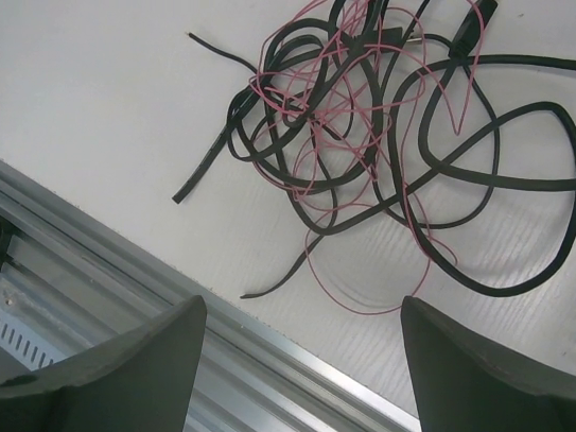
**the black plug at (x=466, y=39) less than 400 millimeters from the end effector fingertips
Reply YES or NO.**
YES

